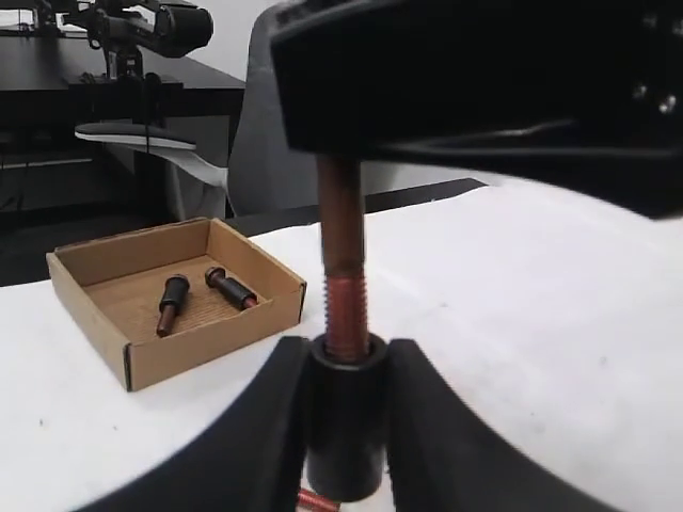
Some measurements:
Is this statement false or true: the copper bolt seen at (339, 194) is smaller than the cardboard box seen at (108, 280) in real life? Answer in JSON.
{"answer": "true"}
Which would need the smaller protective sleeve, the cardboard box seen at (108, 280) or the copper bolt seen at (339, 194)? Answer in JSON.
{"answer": "the copper bolt"}
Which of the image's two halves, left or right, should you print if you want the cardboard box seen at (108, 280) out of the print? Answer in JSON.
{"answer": "right"}
